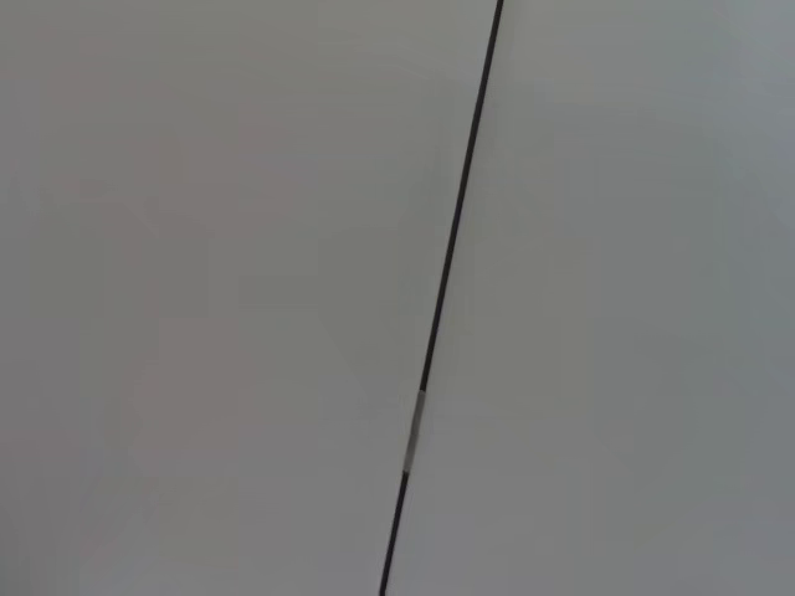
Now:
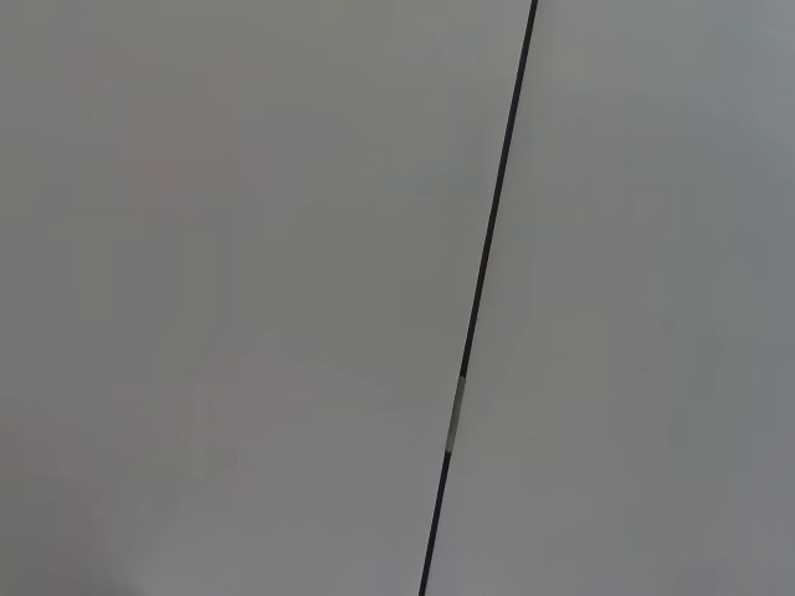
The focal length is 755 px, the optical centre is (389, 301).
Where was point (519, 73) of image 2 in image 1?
[485, 72]
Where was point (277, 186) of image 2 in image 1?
[226, 186]
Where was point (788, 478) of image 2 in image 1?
[758, 500]
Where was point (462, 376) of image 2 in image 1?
[422, 391]
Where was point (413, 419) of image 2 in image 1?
[369, 435]
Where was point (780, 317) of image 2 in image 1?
[752, 332]
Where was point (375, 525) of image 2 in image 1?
[327, 549]
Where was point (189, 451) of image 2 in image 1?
[126, 469]
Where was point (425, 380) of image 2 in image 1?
[382, 394]
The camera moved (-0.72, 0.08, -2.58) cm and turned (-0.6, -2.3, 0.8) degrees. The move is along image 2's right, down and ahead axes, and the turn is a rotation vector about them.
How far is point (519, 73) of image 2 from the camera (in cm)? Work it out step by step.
Same point in image 1: (485, 72)
Lens distortion: small
Without the rotation = (485, 72) rotated by (0.6, 2.3, -0.8) degrees = (513, 60)
Disparity in y = 60 − 73 = -13 px
Pixels from centre = 60 − 301 = -241 px
Depth = (focal length × move down − pixels from centre × move ahead) / disparity = (755 × 0.08 − (-241) × (-2.58)) / (-13) = (60.4 − 621.78) / (-13) = -561.38 / (-13) = 43.2 cm
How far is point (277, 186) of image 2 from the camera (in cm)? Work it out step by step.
Same point in image 1: (226, 186)
Lens distortion: small
Without the rotation = (226, 186) rotated by (0.6, 2.3, -0.8) degrees = (256, 181)
Disparity in x = 256 − 277 = -21 px
Pixels from centre = 256 − 389 = -133 px
Depth = (focal length × move right − pixels from centre × move ahead) / disparity = (755 × (-0.72) − (-133) × (-2.58)) / (-21) = (-543.6 − 343.14) / (-21) = -886.74 / (-21) = 42.2 cm
